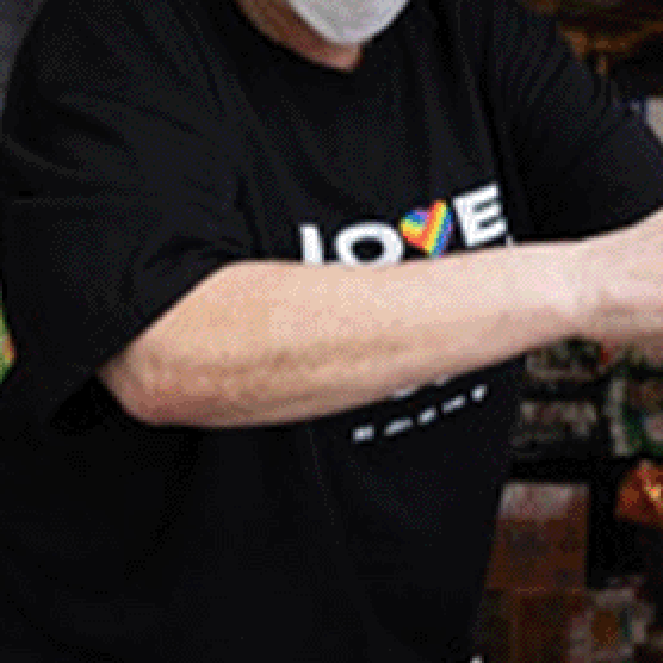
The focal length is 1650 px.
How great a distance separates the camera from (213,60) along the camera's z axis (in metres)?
1.14

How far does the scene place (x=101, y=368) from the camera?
0.96 metres

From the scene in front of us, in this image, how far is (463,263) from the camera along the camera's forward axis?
93 cm

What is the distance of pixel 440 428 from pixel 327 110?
0.24m

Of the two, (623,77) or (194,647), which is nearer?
(194,647)

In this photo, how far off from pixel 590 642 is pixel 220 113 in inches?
103

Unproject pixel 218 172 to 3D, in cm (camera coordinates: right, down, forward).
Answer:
(-7, -10, 105)

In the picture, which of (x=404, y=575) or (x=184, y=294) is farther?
(x=404, y=575)

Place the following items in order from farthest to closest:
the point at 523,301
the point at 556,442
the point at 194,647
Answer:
the point at 556,442 → the point at 194,647 → the point at 523,301

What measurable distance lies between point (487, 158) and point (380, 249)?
151 millimetres

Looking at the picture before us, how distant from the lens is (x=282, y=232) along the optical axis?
115cm

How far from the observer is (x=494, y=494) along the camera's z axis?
4.15ft

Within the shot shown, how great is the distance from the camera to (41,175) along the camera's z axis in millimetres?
1005

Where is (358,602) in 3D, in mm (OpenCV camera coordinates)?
(19, 189, 1160)

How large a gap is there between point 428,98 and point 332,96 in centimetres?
9

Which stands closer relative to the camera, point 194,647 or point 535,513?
point 194,647

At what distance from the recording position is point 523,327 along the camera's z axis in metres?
0.93

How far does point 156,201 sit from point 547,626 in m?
2.65

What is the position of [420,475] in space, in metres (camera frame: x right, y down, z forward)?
(0.06, 0.10, 1.20)

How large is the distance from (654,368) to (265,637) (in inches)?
103

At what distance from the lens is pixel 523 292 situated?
92cm

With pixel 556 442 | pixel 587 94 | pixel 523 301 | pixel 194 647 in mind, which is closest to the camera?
pixel 523 301

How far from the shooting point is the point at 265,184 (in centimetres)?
115
